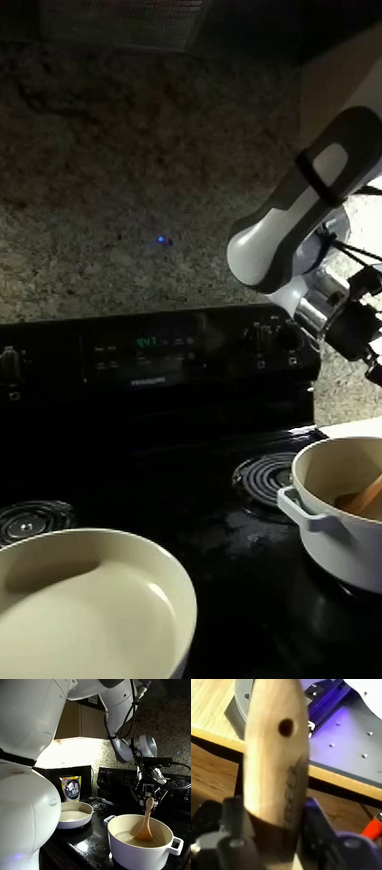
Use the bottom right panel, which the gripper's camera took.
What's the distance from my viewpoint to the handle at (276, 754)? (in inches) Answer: 6 in
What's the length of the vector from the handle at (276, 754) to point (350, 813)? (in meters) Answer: 1.48 m
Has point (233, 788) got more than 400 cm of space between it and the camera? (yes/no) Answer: no
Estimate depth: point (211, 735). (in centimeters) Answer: 53 cm
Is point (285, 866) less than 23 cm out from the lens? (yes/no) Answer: yes
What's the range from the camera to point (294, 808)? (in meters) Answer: 0.15 m
